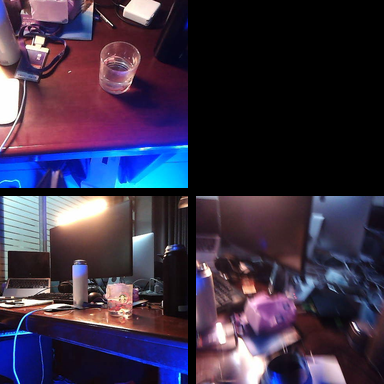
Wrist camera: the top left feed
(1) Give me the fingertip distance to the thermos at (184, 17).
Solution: 0.428 metres.
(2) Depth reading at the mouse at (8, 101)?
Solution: 0.482 metres.
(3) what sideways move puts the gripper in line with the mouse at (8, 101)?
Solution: Left by 0.144 metres.
